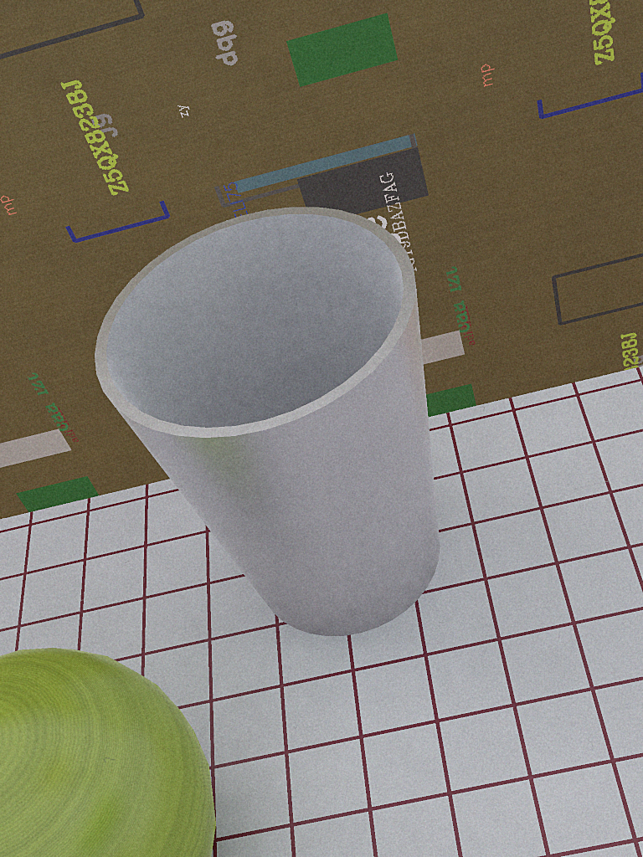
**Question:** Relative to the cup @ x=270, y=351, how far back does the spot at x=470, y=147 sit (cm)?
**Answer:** 37.1 centimetres

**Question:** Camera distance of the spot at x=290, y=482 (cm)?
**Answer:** 27.6 centimetres

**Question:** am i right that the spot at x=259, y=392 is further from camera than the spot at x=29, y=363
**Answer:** no

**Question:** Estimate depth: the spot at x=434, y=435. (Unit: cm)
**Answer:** 38.2 centimetres

